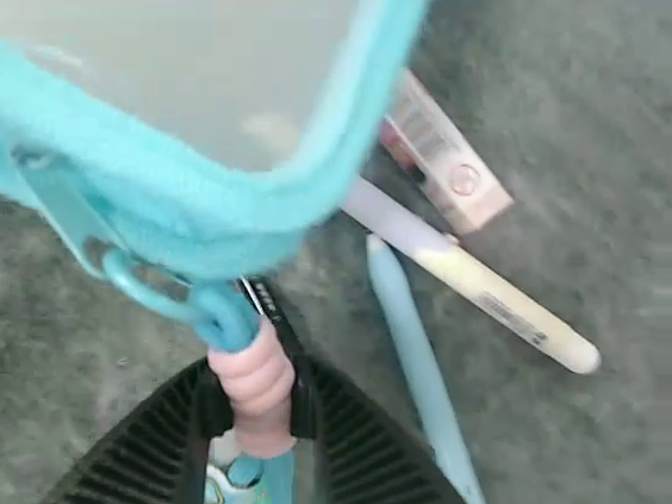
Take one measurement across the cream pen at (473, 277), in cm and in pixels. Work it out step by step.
Physical size ≈ 1.2 cm
Endpoints: (461, 294), (483, 264)
Size in the image = √((483 - 461)² + (294 - 264)²) = 37 px
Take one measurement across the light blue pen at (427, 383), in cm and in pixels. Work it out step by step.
Physical size ≈ 1.2 cm
Endpoints: (409, 390), (443, 378)
Size in the image = √((443 - 409)² + (390 - 378)²) = 36 px
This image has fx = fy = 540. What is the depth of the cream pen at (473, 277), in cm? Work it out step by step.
Depth = focal length × physical size / size in the image = 540 × 1.2 / 37 = 17.5 cm
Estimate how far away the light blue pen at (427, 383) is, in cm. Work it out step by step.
Depth = focal length × physical size / size in the image = 540 × 1.2 / 36 = 18.0 cm
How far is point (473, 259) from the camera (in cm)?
18.4
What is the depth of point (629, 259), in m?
0.190
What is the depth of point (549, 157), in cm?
19.0
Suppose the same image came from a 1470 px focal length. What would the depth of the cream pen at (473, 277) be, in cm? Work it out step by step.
Depth = focal length × physical size / size in the image = 1470 × 1.2 / 37 = 47.7 cm
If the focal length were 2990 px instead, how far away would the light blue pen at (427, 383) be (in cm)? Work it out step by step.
Depth = focal length × physical size / size in the image = 2990 × 1.2 / 36 = 99.7 cm
